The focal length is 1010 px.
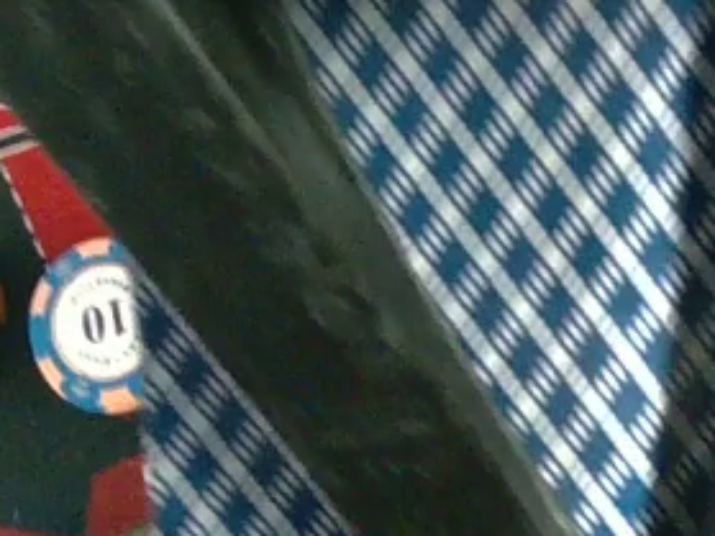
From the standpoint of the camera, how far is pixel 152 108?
48 mm

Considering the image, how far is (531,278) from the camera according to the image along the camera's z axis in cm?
6.1

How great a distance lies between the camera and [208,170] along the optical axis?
49 millimetres

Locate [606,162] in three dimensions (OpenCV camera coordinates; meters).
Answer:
(0.015, -0.006, 0.059)

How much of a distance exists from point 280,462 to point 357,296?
0.02 meters

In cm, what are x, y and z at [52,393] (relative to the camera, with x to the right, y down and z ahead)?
(-7.7, 3.2, 26.7)

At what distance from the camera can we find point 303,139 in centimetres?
5.2

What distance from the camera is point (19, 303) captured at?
272 mm

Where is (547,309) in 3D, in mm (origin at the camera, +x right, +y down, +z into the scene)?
(12, 3, 61)

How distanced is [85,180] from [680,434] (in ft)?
0.12

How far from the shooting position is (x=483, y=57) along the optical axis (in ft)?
0.20

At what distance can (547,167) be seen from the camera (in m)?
0.06

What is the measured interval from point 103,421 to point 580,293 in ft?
0.72

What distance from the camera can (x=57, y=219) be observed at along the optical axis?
0.27m

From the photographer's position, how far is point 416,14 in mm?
61

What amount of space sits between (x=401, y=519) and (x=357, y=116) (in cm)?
2.4
